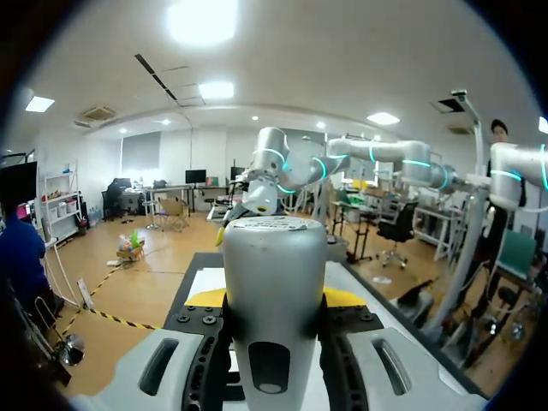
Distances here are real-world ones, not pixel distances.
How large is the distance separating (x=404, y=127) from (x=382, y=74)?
2.558 m

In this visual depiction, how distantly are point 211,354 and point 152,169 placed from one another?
559.2 centimetres

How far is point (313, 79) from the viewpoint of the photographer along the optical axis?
2210 mm

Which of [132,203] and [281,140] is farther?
[132,203]

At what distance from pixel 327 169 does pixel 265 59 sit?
81.05 inches

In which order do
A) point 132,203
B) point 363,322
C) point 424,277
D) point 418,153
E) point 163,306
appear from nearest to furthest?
point 363,322 < point 418,153 < point 163,306 < point 424,277 < point 132,203

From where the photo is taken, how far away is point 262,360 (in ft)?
0.233

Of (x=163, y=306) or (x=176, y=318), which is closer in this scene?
(x=176, y=318)

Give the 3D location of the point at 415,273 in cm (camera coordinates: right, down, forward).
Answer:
(183.5, 82.4, 181.3)

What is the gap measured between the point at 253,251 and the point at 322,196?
2400 millimetres

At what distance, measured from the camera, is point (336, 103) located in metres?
3.048

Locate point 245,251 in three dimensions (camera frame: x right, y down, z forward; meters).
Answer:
(-0.014, 0.016, 0.073)

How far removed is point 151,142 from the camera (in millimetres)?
3994

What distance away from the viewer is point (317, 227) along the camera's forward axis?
0.081 meters

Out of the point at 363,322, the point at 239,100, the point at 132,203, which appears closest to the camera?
the point at 363,322

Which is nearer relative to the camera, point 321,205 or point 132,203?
point 321,205

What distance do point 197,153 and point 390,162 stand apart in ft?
16.042

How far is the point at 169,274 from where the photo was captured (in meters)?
1.812

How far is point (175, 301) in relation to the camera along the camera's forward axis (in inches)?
17.63

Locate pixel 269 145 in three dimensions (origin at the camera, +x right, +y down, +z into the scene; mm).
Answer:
(-27, -193, 499)

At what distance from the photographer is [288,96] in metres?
2.973

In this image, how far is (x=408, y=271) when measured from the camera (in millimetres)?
1881

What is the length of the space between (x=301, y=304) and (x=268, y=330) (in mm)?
21
